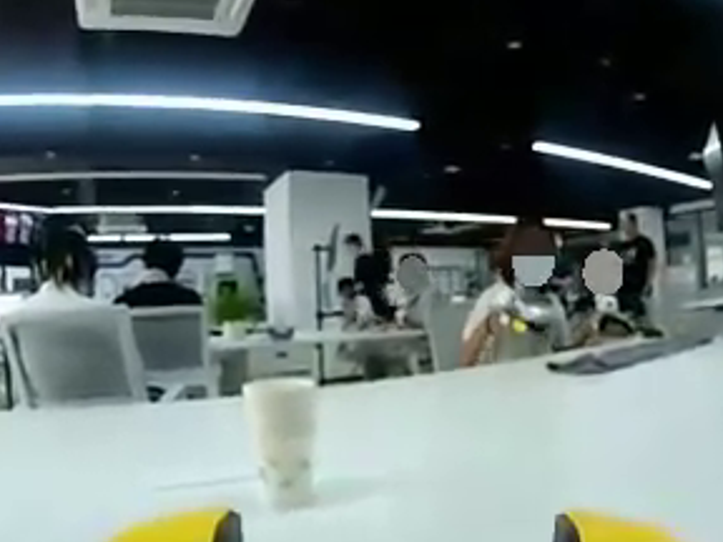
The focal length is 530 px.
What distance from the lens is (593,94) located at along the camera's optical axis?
12.214ft

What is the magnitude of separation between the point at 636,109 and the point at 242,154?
3.705 meters

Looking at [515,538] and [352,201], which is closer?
[515,538]

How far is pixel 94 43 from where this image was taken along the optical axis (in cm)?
288.3

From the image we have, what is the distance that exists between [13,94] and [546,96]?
13.665ft

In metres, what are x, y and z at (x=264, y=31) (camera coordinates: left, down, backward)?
(0.610, -1.447, -2.965)

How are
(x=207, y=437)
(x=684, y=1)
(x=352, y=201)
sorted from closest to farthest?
(x=207, y=437), (x=684, y=1), (x=352, y=201)

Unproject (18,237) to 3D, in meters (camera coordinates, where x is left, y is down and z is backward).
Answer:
(1.778, -0.177, -2.333)

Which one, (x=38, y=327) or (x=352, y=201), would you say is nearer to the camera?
(x=38, y=327)

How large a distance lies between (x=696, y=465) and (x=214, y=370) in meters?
2.029

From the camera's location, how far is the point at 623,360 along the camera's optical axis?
1236 millimetres

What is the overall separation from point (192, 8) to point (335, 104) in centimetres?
175.9

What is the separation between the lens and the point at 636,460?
539 millimetres

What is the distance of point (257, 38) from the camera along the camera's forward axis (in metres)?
3.046

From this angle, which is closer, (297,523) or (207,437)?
(297,523)

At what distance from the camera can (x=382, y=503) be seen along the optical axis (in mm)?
512

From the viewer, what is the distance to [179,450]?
29.14 inches

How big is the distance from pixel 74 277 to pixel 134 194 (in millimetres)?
4342

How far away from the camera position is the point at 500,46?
3.172 metres

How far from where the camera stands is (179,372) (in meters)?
2.148

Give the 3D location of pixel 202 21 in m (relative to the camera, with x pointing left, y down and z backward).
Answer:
(0.862, -1.305, -2.496)

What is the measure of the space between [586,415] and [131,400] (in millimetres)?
1174

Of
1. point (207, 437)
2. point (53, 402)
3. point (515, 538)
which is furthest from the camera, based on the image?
point (53, 402)
